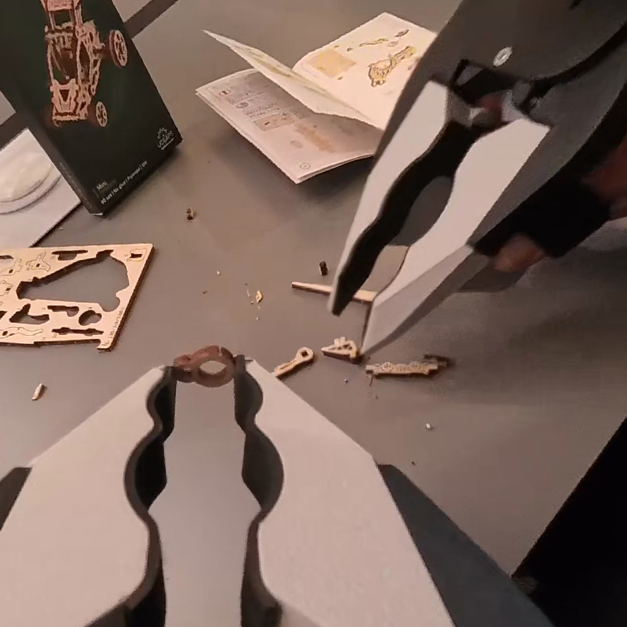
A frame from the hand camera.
Operator: Has the point at (8, 560) got more than 10 centimeters of space between it and the camera? Answer yes or no.
Robot: No.
Operator: Has the point at (402, 236) got more than 60 centimeters of space between it and the camera? Answer yes or no.
Robot: No.
Operator: Has the point at (53, 127) got more than 50 centimeters of space between it and the camera? Answer yes or no.
Robot: No.
Operator: Has the point at (222, 477) got more than 40 centimeters of space between it and the camera? Answer yes or no.
Robot: No.
Operator: Has the point at (417, 98) got more than 50 centimeters of space between it and the camera? Answer yes or no.
Robot: No.
Operator: Has the point at (175, 482) got more than 30 centimeters of space between it and the camera? Answer yes or no.
Robot: No.
Operator: Distance of the point at (529, 470) from camera < 55 centimeters? Answer yes or no.
Robot: Yes.
Operator: From the point at (417, 98), how far is the point at (175, 482)?
Robot: About 20.5 centimeters.
